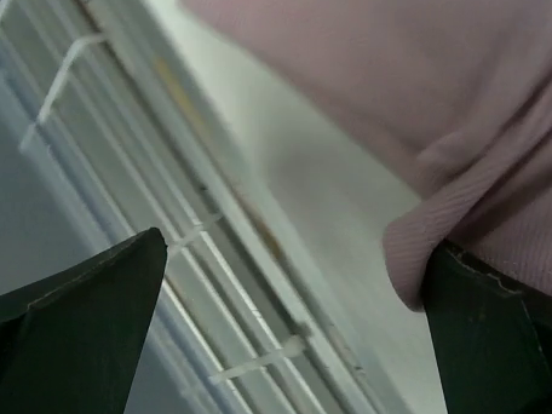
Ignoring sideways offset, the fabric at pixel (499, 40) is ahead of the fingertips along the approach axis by 1.2 inches.
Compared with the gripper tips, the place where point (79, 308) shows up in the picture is lower.
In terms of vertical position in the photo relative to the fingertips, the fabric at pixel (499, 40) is further up.
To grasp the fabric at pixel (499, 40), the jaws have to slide right.
